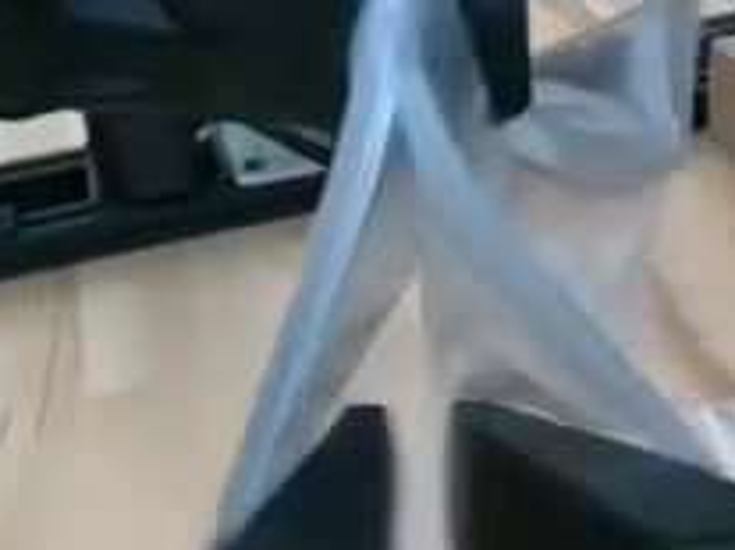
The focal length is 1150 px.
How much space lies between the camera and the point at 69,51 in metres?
0.14

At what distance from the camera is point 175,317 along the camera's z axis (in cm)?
47.6

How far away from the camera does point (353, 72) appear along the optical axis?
0.310ft

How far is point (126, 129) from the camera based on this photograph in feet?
1.65

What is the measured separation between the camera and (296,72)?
0.338 ft

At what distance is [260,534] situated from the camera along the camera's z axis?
0.08m

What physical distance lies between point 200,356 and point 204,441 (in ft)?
0.16

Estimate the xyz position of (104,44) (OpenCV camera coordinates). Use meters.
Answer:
(-0.031, -0.027, 0.133)

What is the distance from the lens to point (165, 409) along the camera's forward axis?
1.406 ft

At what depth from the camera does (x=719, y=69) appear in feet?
1.71

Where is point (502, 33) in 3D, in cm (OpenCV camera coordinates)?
(1.0, -1.9, 9.0)

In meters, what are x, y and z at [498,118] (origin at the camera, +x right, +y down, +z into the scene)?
(0.011, -0.013, 0.097)

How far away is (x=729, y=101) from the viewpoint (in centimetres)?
51.8
